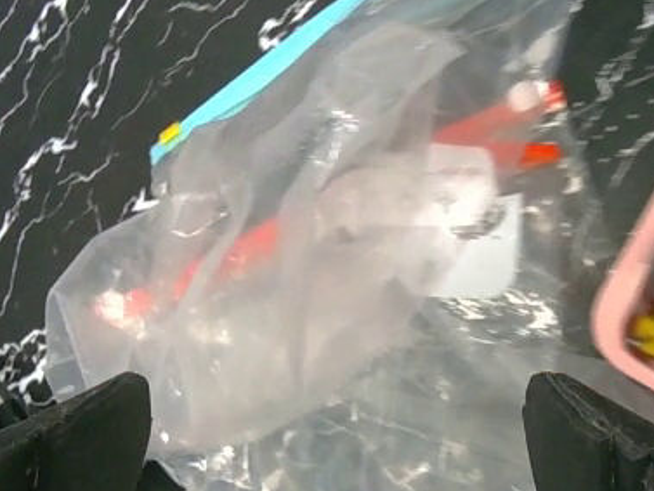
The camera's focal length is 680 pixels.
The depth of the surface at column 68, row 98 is 45.6 cm.
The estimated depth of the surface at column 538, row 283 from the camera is 30.3 cm.
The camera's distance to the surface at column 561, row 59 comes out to 32.6 cm.
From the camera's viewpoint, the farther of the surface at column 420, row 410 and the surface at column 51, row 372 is the surface at column 51, row 372.
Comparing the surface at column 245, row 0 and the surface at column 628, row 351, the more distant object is the surface at column 245, row 0.
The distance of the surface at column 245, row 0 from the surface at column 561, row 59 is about 18.5 cm.
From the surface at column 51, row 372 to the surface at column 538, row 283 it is 29.5 cm.
